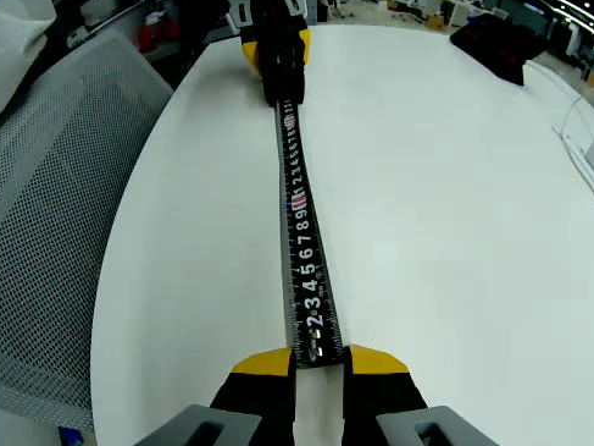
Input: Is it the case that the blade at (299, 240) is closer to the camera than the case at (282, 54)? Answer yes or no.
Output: yes
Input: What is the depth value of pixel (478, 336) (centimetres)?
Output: 11.8 centimetres
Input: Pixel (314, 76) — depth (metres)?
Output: 0.295 metres
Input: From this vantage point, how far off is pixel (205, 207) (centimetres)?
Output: 18.9 centimetres
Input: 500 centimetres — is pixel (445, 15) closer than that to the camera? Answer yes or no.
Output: yes
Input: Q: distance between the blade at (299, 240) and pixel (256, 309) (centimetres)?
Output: 5.0 centimetres
